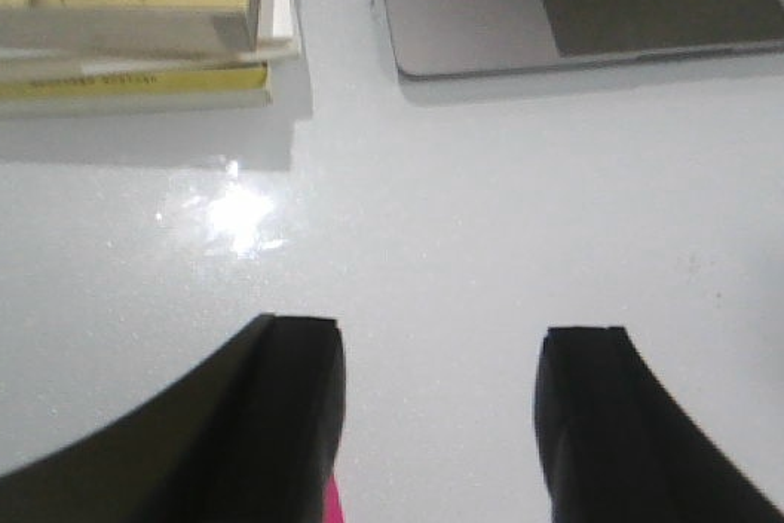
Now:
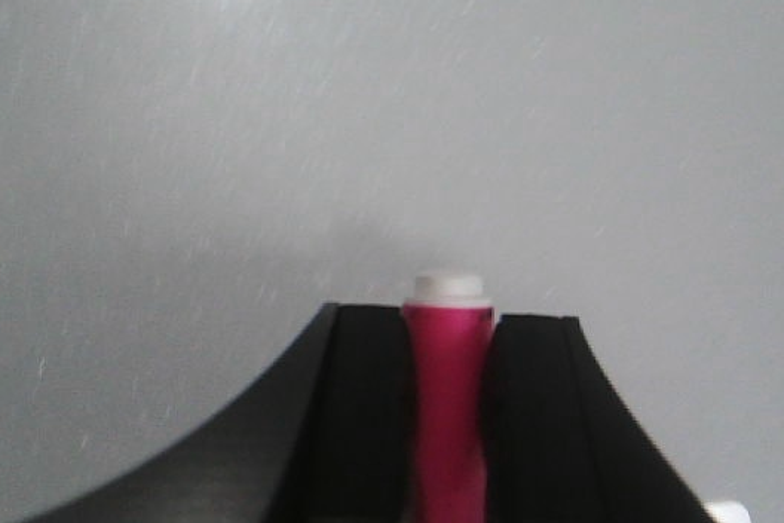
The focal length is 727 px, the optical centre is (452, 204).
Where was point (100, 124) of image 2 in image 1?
[228, 317]
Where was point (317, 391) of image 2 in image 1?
on the gripper
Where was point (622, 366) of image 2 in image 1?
[482, 424]
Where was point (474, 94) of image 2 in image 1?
[403, 293]
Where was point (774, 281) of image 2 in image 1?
hidden
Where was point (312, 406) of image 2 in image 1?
on the gripper
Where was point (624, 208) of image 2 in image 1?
[479, 344]
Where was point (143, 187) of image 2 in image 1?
hidden
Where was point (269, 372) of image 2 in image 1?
on the gripper
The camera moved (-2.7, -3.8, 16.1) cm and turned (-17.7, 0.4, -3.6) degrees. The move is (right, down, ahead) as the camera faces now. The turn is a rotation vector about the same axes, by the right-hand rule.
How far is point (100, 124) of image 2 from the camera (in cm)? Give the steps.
Match in image 1: (228, 317)
Lens distortion: small
Corrected for the turn = (228, 317) rotated by (17.7, -0.4, 3.6) degrees = (222, 76)
Disparity in x = 222 - 100 = 122 px
Pixels from centre = 222 - 452 = -230 px
Depth = (focal length × move right - pixels from centre × move ahead) / disparity = (727 × (-2.7) - (-230) × 16.1) / 122 = (-1962.9 - (-3703)) / 122 = 1740.1 / 122 = 14.3 cm
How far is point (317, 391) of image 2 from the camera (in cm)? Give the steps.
Match in image 1: it moves with the camera, so can't triangulate
Depth by eye ≈ 9.1 cm
